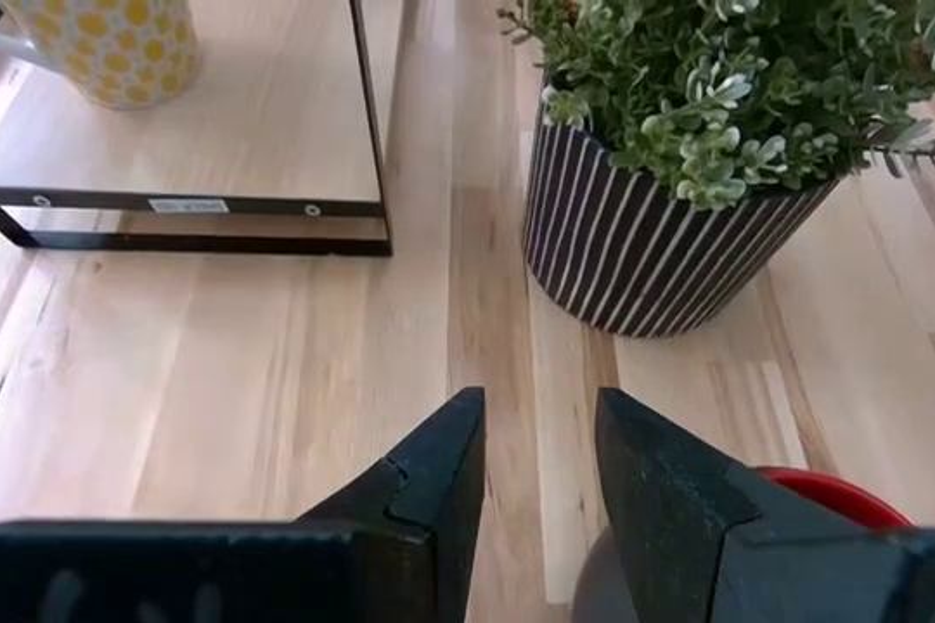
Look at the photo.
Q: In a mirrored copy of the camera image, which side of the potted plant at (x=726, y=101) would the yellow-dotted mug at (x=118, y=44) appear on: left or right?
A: Right.
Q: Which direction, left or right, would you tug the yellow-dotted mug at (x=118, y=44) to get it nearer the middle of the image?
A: Right.
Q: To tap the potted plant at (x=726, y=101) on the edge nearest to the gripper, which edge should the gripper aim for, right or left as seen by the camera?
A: Left.
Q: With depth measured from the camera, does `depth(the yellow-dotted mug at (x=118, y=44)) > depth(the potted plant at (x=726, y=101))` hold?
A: Yes.
